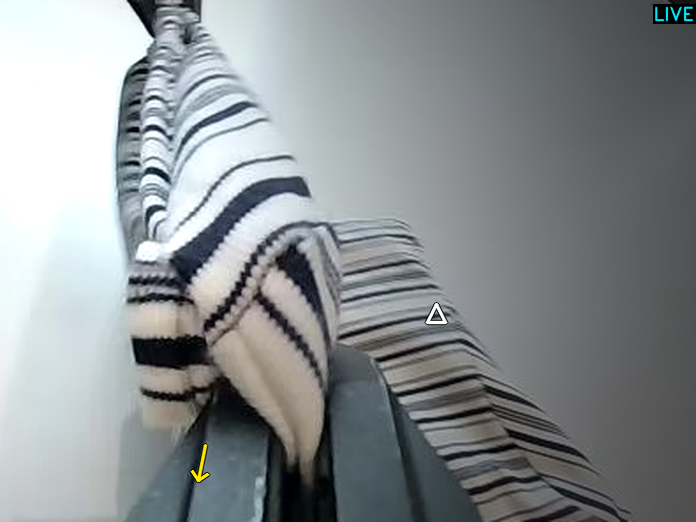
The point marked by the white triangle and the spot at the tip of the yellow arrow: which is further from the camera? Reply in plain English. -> The point marked by the white triangle is the farther one.
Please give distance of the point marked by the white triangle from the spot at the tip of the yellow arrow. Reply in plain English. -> About 7.9 inches, straight-line.
